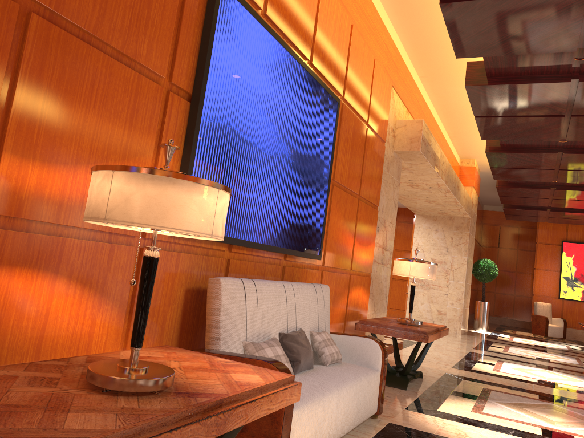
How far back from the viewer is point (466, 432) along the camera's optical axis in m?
3.77

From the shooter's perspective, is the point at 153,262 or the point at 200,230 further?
the point at 153,262

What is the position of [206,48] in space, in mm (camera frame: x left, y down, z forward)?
(466, -817, 2741)

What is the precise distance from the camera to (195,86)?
2726 millimetres

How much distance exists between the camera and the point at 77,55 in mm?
2047

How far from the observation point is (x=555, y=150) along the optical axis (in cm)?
779

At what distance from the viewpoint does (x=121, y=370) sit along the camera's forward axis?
5.13 ft

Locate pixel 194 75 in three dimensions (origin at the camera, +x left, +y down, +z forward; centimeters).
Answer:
(53, -67, 274)

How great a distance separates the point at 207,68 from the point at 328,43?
1923 mm

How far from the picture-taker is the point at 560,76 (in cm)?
525

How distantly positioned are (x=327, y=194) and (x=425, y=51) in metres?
3.54

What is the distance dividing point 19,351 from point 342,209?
11.3 feet

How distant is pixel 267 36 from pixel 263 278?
65.2 inches

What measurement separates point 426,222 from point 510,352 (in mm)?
3836

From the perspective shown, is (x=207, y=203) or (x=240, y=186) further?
(x=240, y=186)

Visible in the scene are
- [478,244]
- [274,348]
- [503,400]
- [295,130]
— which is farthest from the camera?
[478,244]

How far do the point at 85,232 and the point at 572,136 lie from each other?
265 inches

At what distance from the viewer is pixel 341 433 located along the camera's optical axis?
3.02 m

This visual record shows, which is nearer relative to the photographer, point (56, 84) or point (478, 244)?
point (56, 84)

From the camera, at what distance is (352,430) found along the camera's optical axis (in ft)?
11.3

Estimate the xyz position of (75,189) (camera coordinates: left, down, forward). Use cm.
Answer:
(89, -4, 208)

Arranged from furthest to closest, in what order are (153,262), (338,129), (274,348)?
(338,129) → (274,348) → (153,262)

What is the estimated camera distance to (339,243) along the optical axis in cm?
492
